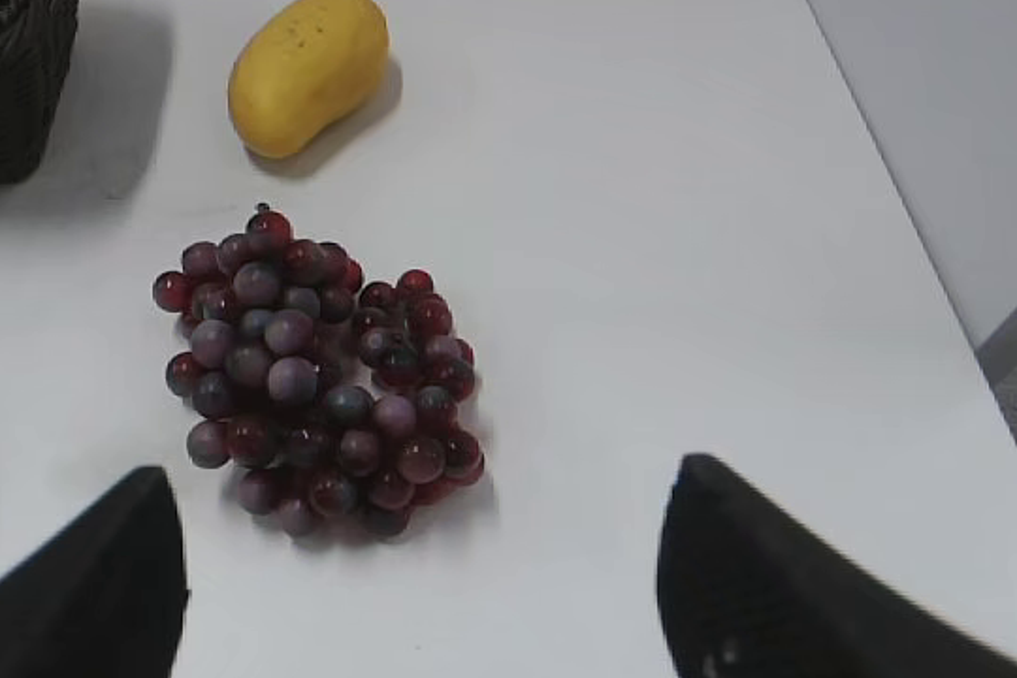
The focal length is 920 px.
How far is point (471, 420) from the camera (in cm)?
39.6
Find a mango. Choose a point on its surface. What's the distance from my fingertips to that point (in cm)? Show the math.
Where the fingertips would meet: at (428, 538), depth ≈ 12.1 cm
Mango: at (309, 70), depth ≈ 45.1 cm
Forward = object depth − fingertip depth = 45.1 − 12.1 = 33.0 cm
Right of the fingertips ≈ -6.1 cm
Down from the fingertips ≈ -15.9 cm
Distance = √(forward² + right² + down²) = √(33.0² + (-6.1)² + (-15.9)²) = 37.1 cm
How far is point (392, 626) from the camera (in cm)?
34.3
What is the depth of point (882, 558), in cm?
36.6
